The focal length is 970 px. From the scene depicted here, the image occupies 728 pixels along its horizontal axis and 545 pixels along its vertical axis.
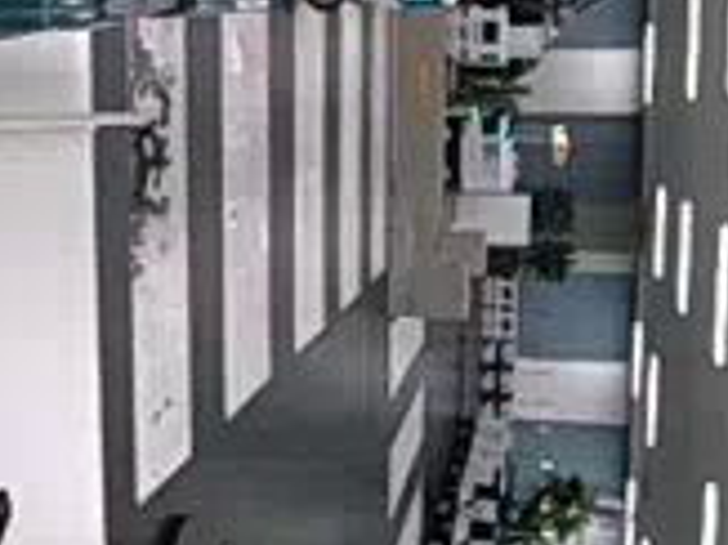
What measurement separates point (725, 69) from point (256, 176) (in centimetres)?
616.7

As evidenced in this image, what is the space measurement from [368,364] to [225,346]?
111.06 inches

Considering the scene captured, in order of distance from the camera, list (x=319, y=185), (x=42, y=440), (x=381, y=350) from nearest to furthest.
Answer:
(x=42, y=440), (x=319, y=185), (x=381, y=350)

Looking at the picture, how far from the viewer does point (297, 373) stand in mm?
4300

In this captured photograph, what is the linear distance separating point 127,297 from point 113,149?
0.391 metres

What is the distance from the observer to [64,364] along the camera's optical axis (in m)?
0.631

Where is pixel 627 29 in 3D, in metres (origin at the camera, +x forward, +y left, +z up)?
(12.765, -3.514, 3.253)

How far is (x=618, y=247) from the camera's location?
12.995 metres

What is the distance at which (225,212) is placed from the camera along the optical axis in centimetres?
324.3

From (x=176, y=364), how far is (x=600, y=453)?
36.803ft

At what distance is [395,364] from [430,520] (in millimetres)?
3069

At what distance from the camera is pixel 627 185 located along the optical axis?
1293.0cm

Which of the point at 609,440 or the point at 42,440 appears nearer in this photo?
the point at 42,440

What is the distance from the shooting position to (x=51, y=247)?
0.607 m

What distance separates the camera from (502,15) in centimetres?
908.0

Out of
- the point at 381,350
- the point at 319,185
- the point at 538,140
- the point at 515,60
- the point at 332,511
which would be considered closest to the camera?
the point at 319,185

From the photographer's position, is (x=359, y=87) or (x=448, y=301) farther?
(x=448, y=301)

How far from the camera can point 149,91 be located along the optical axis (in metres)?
2.591

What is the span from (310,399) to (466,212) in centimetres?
668.1

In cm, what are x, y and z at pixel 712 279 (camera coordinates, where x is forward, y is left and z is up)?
(883.8, -317.8, -5.6)

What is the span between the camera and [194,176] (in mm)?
2950

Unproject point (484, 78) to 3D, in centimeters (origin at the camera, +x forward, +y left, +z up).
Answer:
(1011.3, -127.0, 205.0)

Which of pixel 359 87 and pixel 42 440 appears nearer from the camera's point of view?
pixel 42 440
